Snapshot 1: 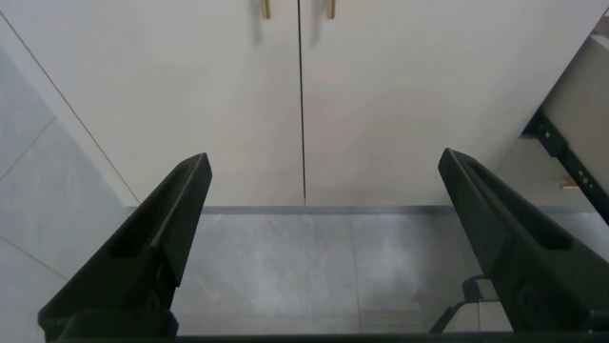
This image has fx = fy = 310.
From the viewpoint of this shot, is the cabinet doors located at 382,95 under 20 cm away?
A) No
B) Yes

A

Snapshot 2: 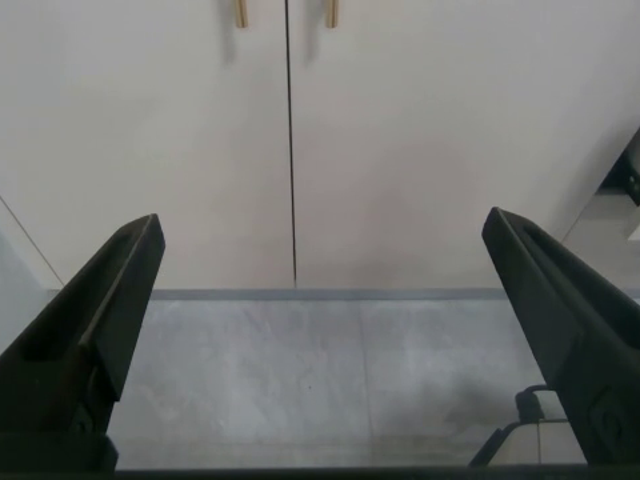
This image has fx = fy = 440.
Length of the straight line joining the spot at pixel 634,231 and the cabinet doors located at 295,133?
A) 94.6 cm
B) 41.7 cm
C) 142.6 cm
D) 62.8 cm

B

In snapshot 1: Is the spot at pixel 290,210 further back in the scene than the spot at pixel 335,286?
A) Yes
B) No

A

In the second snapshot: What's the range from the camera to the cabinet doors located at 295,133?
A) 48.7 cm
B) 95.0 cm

A

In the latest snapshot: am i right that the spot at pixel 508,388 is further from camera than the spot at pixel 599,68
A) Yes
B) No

A

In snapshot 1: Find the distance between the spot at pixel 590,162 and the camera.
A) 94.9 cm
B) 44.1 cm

B

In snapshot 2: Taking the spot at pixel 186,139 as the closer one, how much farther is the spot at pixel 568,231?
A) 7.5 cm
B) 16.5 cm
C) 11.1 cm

B

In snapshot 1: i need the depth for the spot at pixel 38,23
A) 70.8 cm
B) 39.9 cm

B

